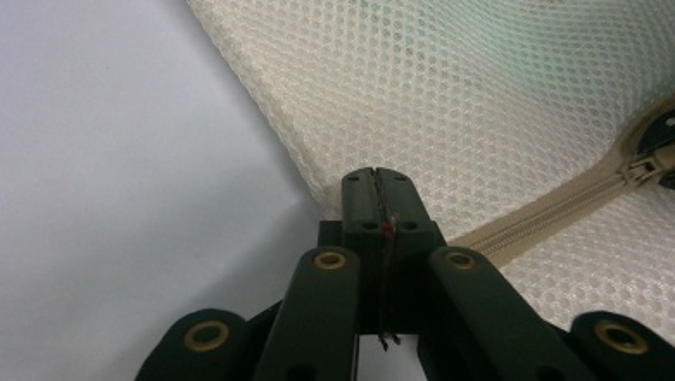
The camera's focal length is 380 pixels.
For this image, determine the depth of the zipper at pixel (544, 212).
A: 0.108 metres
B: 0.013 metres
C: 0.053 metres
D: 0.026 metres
A

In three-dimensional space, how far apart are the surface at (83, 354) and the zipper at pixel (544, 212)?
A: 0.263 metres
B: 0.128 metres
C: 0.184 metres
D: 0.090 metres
B

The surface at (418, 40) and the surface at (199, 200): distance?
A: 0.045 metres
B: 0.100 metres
B

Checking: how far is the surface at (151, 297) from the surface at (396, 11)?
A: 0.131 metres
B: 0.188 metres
A

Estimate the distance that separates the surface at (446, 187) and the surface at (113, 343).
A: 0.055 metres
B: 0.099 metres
B

